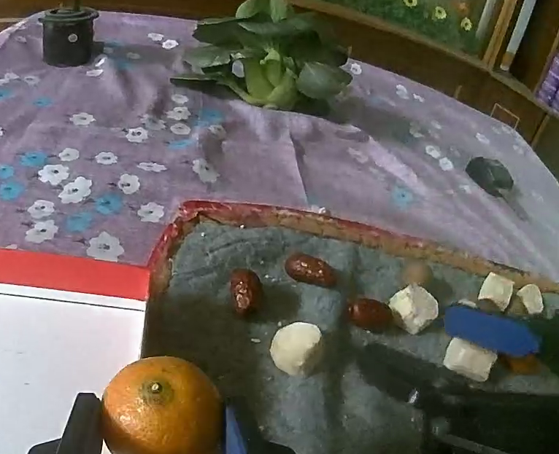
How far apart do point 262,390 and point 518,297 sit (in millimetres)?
222

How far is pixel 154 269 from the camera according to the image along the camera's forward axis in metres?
0.240

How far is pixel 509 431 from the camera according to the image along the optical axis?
0.123 meters

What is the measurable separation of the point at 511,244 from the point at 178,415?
40.4 centimetres

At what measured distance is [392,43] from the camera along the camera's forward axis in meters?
1.341

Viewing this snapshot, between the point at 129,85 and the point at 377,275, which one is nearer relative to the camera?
the point at 377,275

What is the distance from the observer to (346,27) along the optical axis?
1.296 meters

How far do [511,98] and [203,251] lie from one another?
4.993 feet

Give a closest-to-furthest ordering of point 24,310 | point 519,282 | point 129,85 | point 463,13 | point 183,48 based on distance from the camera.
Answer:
point 24,310, point 519,282, point 129,85, point 183,48, point 463,13

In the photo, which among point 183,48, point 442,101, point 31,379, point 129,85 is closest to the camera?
point 31,379

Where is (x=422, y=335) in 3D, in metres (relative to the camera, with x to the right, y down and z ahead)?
(0.094, 0.065, 0.273)

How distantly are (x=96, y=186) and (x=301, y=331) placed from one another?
0.577 ft

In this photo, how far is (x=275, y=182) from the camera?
357 millimetres

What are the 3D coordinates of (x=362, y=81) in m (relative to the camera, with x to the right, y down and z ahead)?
(0.131, -0.216, 0.643)

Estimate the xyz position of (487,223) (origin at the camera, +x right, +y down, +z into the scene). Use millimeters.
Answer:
(206, -11, 411)

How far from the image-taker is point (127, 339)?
0.658 feet

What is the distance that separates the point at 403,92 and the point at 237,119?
1.194 ft

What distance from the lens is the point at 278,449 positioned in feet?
0.301

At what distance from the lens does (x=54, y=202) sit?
0.273 metres

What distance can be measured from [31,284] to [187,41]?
1.561 feet

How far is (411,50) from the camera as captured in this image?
135.9 centimetres

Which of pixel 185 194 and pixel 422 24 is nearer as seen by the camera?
pixel 185 194

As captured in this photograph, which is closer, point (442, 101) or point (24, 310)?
point (24, 310)
